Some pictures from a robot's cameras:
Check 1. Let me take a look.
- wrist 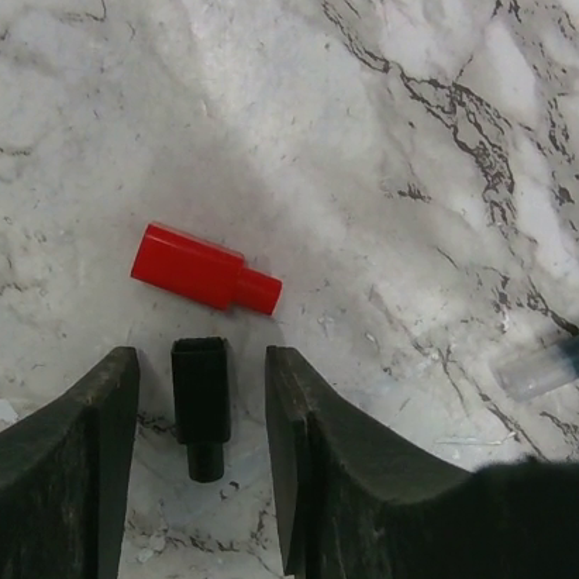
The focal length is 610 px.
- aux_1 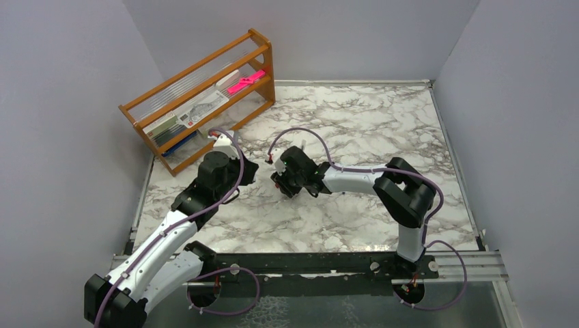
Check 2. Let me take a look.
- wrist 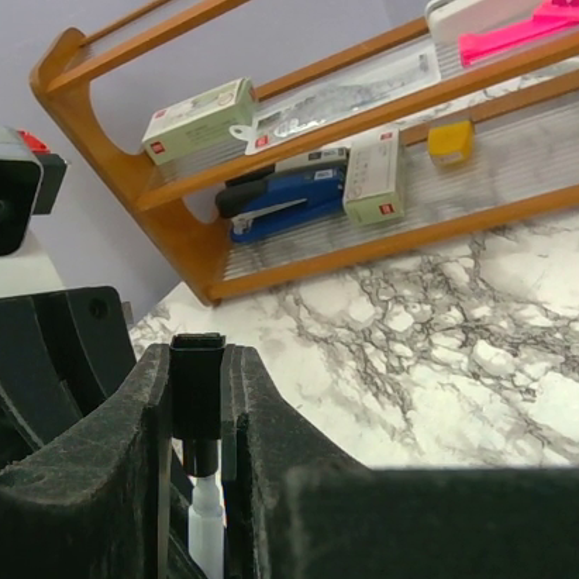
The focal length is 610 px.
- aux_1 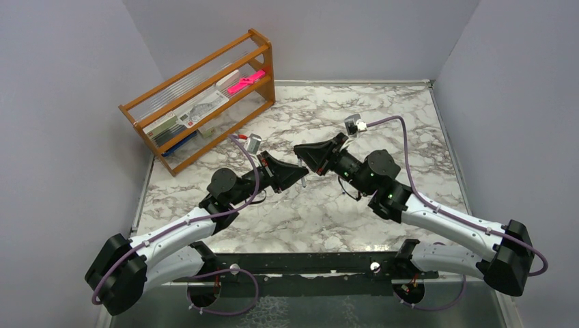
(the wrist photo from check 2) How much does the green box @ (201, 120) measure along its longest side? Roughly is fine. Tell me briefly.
The longest side of the green box @ (201, 120) is approximately 12 cm.
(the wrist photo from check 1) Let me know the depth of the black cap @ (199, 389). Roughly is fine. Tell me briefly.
Measured from the camera, the black cap @ (199, 389) is 15 cm away.
